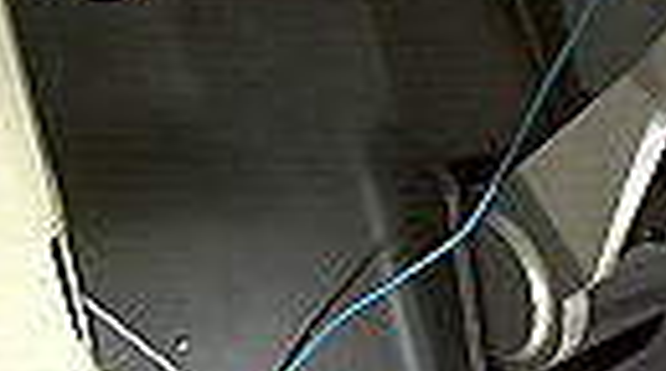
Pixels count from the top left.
> What's the camera depth reading for the point at (410, 265)?
a) 30.6 centimetres b) 15.7 centimetres
a
> Depth to the point at (353, 115), please.
a) 31.7 centimetres b) 50.9 centimetres
a
> Can you tell how far the point at (157, 291) is from the camera?
a) 16.6 centimetres b) 26.8 centimetres c) 10.2 centimetres d) 43.5 centimetres
b
> depth from camera for the point at (209, 208)
a) 28.4 centimetres b) 19.4 centimetres
a
> what depth is the point at (441, 224) at
a) 60.7 centimetres b) 29.1 centimetres
b
> Estimate the camera's range to the point at (121, 244).
a) 46.6 centimetres b) 26.6 centimetres c) 81.6 centimetres
b
